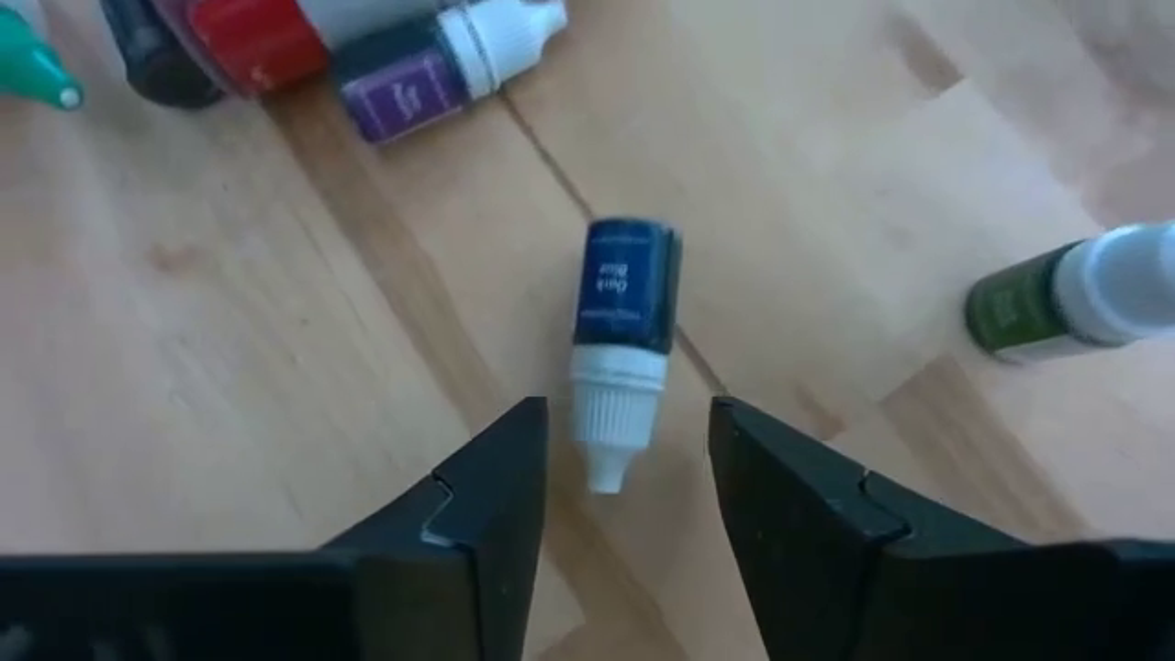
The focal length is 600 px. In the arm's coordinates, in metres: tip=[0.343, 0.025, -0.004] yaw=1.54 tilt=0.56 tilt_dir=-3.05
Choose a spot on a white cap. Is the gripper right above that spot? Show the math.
White cap: at (617, 373)
Spot straight below the gripper: (642, 430)
Gap right in the image ≈ -0.004 m
Gap up in the image ≈ 0.010 m
Image right, in the arm's axes = (cos(yaw), sin(yaw)) = (cos(1.54), sin(1.54)) = (0.031, 1.000)
Image up, in the arm's axes = (-sin(yaw), cos(yaw)) = (-1.000, 0.031)
Move = gap right × image right + gap up × image up = -0.004 × (0.031, 1.000) + 0.010 × (-1.000, 0.031) = (-0.010, -0.004) m
Target = tip + move = (0.343, 0.025) + (-0.010, -0.004) = (0.333, 0.021) m
Length of the move = √((-0.010)² + (-0.004)²) = 0.011 m
Lined up (within 0.02 m)? 0.011 < 0.02, so yes
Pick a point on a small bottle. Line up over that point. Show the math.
Small bottle: at (1084, 300)
Spot straight below the gripper: (642, 430)
Gap right in the image ≈ 0.069 m
Gap up in the image ≈ 0.020 m
Image right, in the arm's axes = (cos(yaw), sin(yaw)) = (cos(1.54), sin(1.54)) = (0.031, 1.000)
Image up, in the arm's axes = (-sin(yaw), cos(yaw)) = (-1.000, 0.031)
Move = gap right × image right + gap up × image up = 0.069 × (0.031, 1.000) + 0.020 × (-1.000, 0.031) = (-0.018, 0.070) m
Target = tip + move = (0.343, 0.025) + (-0.018, 0.070) = (0.325, 0.095) m
Length of the move = √((-0.018)² + 0.070²) = 0.072 m
Lined up before moving (within 0.02 m)? 0.072 ≥ 0.02, so no
